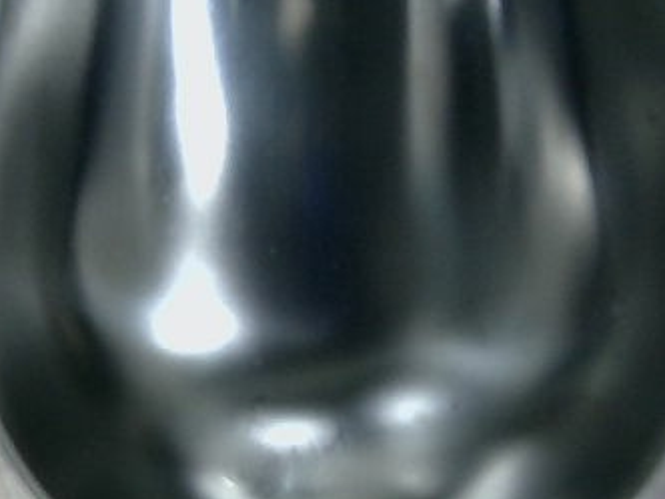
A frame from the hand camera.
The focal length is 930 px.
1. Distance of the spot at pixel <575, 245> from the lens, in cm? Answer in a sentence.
Along the camera's viewing axis, the spot at pixel <575, 245> is 19.8 centimetres out.
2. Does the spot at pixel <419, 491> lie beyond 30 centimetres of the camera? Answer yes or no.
No.
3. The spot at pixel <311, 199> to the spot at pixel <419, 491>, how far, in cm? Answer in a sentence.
The 3D distance between the spot at pixel <311, 199> and the spot at pixel <419, 491> comes to 6.3 centimetres.
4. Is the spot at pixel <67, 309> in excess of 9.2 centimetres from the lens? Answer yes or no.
Yes.
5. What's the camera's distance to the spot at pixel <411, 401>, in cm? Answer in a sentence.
In camera coordinates, the spot at pixel <411, 401> has a depth of 18.8 centimetres.
